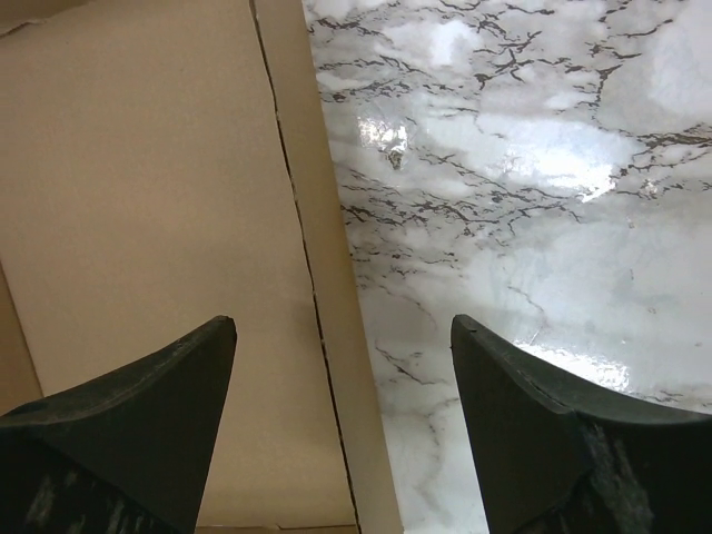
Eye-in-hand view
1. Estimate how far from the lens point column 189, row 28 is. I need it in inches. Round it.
7
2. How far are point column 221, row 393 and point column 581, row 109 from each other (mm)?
156
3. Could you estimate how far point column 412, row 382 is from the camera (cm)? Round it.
19
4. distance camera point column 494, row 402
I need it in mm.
103
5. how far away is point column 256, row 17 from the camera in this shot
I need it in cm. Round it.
17
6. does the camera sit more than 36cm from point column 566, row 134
no
